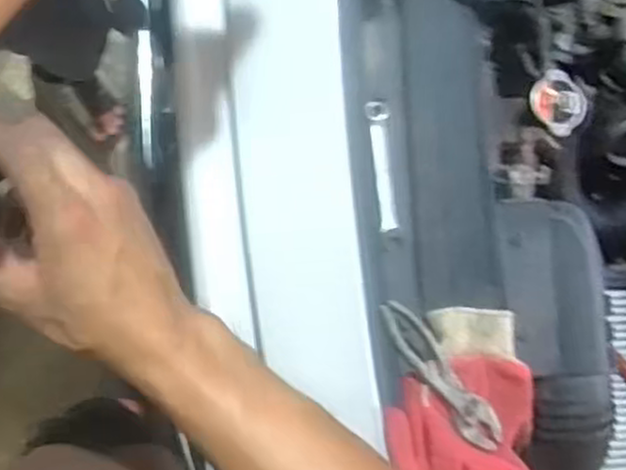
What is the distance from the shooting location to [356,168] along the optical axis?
61.2 centimetres

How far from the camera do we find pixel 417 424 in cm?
59.6

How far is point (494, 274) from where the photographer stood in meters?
0.65

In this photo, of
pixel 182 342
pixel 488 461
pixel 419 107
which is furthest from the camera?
pixel 419 107

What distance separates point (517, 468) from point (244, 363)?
12.98 inches

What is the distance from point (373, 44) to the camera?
671 mm

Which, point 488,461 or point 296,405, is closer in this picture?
point 296,405

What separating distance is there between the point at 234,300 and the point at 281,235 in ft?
0.23

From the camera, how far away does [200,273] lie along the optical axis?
0.65 meters

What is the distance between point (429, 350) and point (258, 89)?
258 millimetres

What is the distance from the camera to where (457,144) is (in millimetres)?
662

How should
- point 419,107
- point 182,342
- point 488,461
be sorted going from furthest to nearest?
point 419,107 → point 488,461 → point 182,342

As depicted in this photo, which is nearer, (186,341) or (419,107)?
(186,341)

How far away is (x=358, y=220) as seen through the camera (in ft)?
1.98

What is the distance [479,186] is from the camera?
656 mm

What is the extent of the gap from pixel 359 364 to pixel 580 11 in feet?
1.43

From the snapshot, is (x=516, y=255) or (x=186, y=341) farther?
(x=516, y=255)

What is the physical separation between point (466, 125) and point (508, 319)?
0.553ft

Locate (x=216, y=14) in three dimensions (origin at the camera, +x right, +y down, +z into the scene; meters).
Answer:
(-0.089, -0.198, 0.664)

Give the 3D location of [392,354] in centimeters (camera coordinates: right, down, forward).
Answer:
(5.9, 9.4, 59.0)

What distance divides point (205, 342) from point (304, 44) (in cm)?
33.0

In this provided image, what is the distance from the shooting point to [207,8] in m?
0.67

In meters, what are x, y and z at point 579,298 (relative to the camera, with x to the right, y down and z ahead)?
(0.222, 0.054, 0.668)
